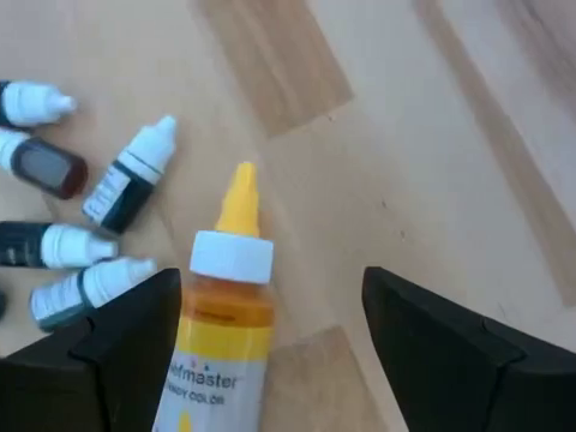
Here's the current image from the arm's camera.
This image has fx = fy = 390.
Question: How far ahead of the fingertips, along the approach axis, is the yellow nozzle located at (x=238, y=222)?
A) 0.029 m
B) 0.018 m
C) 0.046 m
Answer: A)

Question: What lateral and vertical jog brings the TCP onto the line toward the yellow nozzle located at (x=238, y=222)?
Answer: 0.010 m left / 0.009 m up

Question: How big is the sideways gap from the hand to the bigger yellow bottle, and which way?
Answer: 0.017 m left

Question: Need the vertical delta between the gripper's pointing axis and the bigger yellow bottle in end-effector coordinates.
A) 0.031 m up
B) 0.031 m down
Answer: B)

